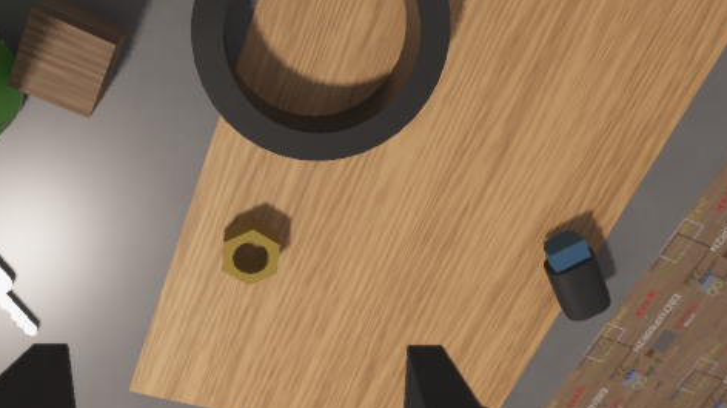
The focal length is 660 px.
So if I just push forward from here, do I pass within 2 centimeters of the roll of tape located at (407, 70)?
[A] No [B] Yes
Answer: [A]
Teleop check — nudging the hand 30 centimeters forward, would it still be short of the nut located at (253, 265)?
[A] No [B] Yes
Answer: [A]
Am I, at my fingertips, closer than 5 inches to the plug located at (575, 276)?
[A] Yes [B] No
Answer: [B]
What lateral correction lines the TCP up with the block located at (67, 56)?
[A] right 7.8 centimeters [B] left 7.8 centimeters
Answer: [B]
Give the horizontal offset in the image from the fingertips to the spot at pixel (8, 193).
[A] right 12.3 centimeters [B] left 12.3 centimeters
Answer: [B]
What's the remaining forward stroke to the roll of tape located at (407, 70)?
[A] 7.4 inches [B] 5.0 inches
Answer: [A]
